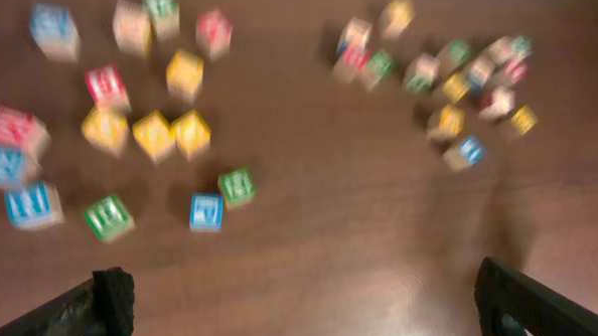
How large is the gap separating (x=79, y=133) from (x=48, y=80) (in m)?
0.067

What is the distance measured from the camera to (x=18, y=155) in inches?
11.52

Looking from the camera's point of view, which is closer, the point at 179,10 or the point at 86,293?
the point at 86,293

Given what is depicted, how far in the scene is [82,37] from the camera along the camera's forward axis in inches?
14.34

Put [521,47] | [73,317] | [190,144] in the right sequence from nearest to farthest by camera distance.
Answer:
[73,317], [190,144], [521,47]

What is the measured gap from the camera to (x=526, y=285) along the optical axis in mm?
73

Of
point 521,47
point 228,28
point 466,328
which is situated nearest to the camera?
point 228,28

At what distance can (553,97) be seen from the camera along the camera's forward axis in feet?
1.896

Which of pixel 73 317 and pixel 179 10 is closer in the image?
pixel 73 317

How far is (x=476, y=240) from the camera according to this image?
456mm

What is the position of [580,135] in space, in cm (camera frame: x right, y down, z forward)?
(49.3, -5.7, 57.5)

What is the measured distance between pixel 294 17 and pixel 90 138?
30.4cm

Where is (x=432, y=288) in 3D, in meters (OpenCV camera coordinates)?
(0.170, 0.154, 0.418)

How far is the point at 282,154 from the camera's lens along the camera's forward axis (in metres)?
0.402

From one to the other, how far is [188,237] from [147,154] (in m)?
0.102

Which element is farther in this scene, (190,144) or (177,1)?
(177,1)

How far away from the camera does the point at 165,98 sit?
376 mm

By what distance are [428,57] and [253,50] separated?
0.277m

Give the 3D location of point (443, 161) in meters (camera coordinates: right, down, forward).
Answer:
(0.207, -0.009, 0.472)

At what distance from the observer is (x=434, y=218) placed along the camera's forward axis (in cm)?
44.4

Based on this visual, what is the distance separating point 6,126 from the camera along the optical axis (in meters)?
0.295

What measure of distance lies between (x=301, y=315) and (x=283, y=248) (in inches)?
2.96

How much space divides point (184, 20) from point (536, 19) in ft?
2.089
